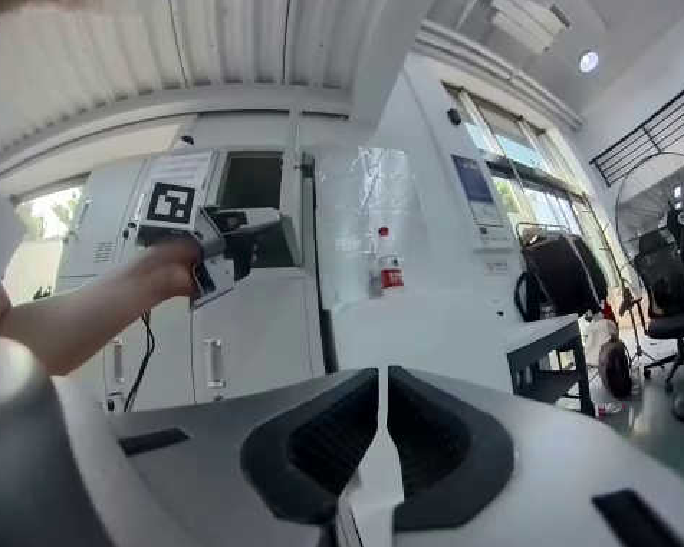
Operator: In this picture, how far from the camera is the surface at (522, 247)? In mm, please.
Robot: 1314
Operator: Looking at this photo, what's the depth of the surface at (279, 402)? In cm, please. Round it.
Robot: 8
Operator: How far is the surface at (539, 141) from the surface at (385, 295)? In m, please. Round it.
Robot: 5.28
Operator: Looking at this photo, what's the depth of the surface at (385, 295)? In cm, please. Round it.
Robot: 60
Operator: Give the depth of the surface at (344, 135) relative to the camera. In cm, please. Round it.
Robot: 133
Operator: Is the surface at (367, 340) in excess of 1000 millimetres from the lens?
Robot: nope
